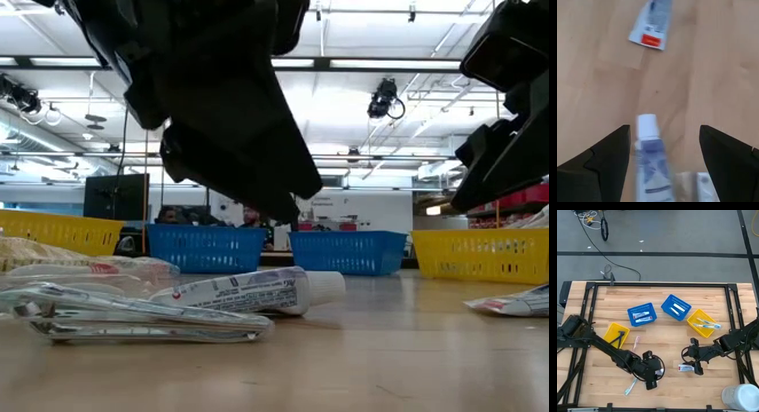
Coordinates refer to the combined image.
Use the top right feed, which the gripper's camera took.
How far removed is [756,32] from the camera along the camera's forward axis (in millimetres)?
234

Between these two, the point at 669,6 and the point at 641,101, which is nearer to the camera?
the point at 641,101

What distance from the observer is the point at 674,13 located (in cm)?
21.5

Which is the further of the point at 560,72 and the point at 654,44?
the point at 654,44

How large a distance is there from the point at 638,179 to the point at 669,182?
0.076 ft

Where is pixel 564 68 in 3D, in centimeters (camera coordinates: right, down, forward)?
(-8.3, -2.9, 16.3)

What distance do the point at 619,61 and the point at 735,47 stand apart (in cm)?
13.4

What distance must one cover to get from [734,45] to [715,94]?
0.231 ft

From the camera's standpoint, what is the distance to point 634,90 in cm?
17.1

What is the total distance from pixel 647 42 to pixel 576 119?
101mm

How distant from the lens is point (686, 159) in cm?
16.0

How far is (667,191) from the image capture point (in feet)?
0.440

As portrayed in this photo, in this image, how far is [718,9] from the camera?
9.19 inches

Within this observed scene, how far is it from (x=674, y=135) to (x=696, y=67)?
76mm

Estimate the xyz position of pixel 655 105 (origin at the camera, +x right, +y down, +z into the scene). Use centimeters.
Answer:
(-0.2, 0.4, 17.1)

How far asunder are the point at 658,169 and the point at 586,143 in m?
0.060

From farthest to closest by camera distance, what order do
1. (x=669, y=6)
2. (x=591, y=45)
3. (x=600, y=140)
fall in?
1. (x=669, y=6)
2. (x=591, y=45)
3. (x=600, y=140)

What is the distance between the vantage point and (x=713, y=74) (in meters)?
0.197

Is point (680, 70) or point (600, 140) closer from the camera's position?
point (600, 140)

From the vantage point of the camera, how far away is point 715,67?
0.661ft

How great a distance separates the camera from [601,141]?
83 mm

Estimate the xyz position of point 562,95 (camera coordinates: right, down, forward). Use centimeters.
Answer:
(-8.2, -0.4, 15.4)

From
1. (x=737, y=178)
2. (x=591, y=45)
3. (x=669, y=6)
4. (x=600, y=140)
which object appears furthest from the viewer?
(x=669, y=6)
